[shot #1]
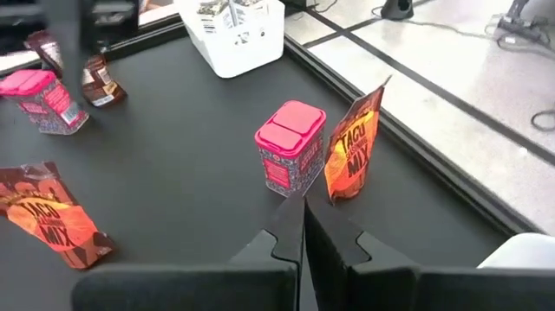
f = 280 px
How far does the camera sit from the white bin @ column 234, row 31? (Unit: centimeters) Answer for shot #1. 41.4 centimetres or so.
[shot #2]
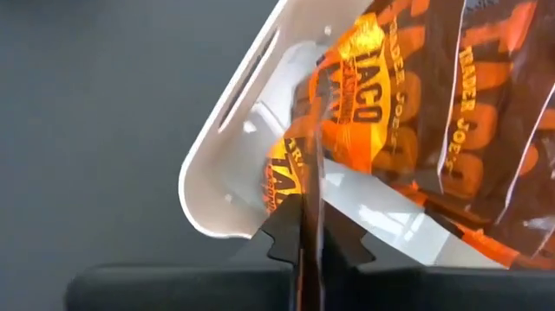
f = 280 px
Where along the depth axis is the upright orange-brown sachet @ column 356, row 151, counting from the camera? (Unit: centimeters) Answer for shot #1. I'd say 26.4 centimetres.
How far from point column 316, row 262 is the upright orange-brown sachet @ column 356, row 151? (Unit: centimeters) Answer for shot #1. Looks like 19.5 centimetres.
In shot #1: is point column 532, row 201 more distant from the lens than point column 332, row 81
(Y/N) Y
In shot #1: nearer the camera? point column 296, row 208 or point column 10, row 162 Going with point column 296, row 208.
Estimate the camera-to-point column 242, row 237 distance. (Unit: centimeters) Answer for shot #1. 28.6 centimetres or so.
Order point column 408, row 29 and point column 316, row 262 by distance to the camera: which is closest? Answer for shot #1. Looks like point column 316, row 262.
